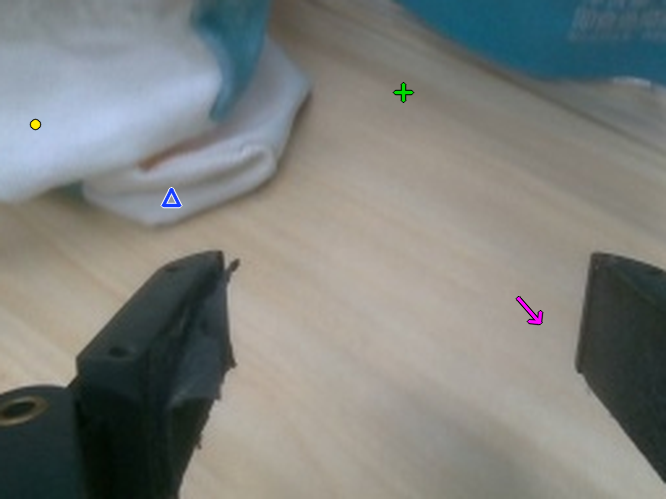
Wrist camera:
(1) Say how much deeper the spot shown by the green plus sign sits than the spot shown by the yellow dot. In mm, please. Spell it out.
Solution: fifty-four millimetres
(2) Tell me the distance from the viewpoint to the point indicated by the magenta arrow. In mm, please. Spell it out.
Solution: one hundred forty-nine millimetres
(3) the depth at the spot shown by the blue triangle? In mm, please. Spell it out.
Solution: one hundred sixty-four millimetres
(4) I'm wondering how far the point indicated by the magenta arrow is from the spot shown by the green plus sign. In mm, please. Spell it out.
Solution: ninety-two millimetres
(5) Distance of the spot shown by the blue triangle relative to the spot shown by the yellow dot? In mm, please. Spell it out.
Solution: thirty-nine millimetres
